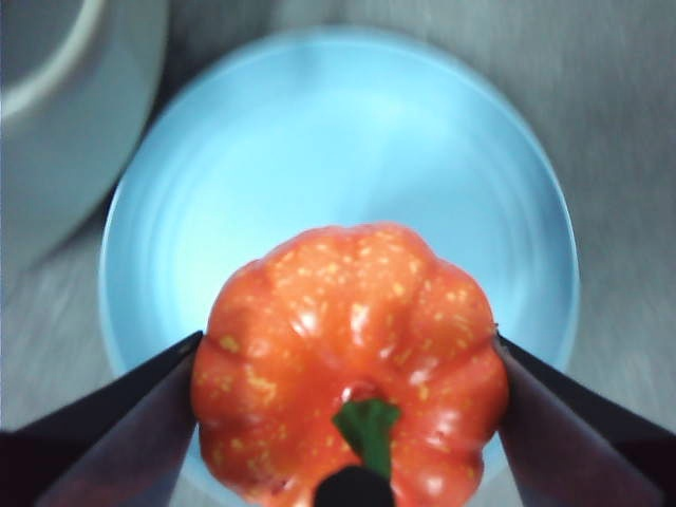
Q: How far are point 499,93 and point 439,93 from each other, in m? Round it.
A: My estimate is 0.04 m.
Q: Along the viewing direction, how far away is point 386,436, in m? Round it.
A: 0.08 m from the camera.
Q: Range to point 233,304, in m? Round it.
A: Somewhere near 0.10 m.
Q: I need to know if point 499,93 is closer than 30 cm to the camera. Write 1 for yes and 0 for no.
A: 1
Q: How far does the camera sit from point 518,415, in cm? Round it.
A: About 11 cm from the camera.
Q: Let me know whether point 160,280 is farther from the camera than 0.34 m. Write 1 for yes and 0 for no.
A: 0
